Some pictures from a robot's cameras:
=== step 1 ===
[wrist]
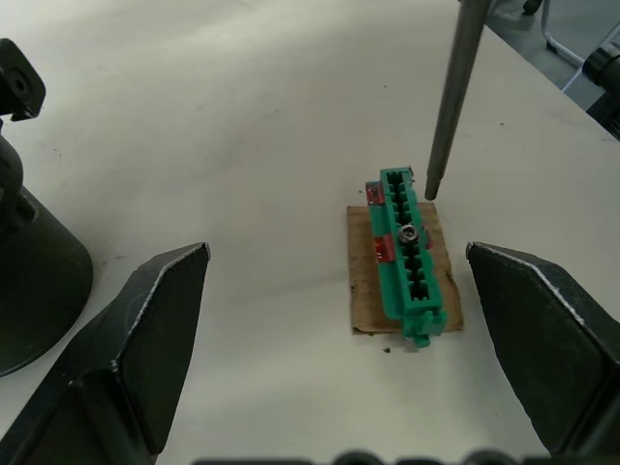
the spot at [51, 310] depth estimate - 9 centimetres
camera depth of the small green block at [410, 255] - 9 centimetres
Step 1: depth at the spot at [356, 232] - 11 centimetres
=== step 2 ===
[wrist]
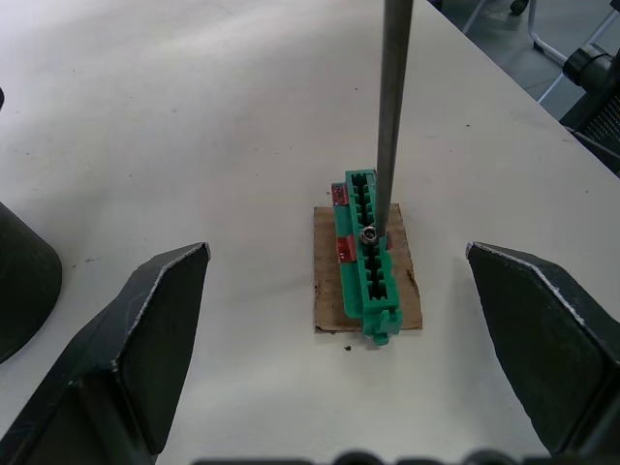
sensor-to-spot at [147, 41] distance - 19 centimetres
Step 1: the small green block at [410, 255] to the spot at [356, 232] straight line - 2 centimetres
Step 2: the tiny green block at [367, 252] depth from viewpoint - 9 centimetres
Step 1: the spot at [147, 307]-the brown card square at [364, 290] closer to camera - the spot at [147, 307]
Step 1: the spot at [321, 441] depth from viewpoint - 8 centimetres
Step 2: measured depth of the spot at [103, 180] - 13 centimetres
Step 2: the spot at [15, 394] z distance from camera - 9 centimetres
